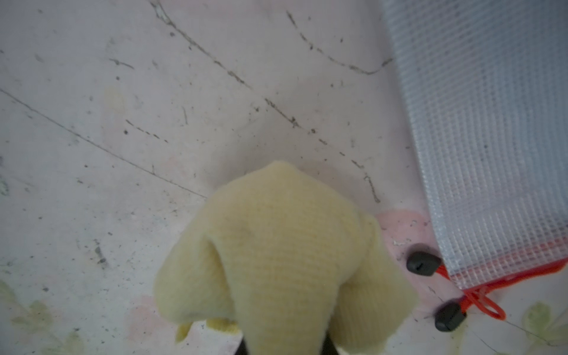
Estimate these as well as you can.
Farther one, point (x=452, y=62) or point (x=47, y=303)?

Point (x=47, y=303)

What is the distance between the camera and point (x=346, y=71)?

93 millimeters

Is point (x=438, y=100) nearer than 60 millimeters to the camera or not?

No

need distance point (x=452, y=62) to point (x=474, y=118)

29 millimeters

Depth ordering question: point (x=97, y=227) in front of point (x=506, y=322) relative to the camera?

Yes

Estimate the distance between the camera and point (x=474, y=118).

97 millimeters

